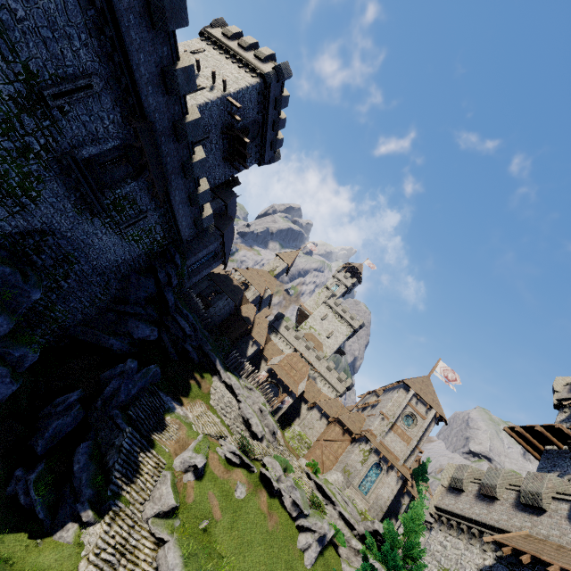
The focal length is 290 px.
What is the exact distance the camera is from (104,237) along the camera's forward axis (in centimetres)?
2066

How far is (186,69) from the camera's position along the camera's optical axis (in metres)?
15.8

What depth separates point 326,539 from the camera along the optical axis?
24.4 m

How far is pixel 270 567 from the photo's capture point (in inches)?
779

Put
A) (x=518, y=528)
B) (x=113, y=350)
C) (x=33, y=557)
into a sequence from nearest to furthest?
(x=33, y=557) → (x=518, y=528) → (x=113, y=350)

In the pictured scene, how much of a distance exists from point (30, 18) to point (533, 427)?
41.1m

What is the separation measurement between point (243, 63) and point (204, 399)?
35.3 m

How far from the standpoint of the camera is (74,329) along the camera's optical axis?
23.2m

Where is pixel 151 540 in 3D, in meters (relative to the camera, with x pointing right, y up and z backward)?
(-7.66, -14.53, -16.28)

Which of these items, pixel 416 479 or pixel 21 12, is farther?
pixel 416 479

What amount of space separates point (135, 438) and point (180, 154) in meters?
19.8

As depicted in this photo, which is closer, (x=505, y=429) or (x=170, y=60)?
(x=170, y=60)

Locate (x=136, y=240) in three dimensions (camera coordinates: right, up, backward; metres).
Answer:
(-12.03, 3.65, -23.12)

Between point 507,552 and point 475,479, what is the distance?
22.7 feet

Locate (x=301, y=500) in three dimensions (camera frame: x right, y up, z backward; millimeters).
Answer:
(1320, -18219, -24141)

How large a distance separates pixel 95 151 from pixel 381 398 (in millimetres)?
42953

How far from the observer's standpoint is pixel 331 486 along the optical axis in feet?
101

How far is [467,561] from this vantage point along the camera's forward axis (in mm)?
16359

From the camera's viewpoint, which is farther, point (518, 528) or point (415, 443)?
point (415, 443)

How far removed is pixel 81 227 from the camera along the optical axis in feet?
61.6

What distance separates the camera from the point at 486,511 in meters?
17.3

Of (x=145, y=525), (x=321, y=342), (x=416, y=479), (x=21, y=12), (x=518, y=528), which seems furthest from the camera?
(x=321, y=342)

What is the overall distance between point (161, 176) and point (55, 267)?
30.3 feet
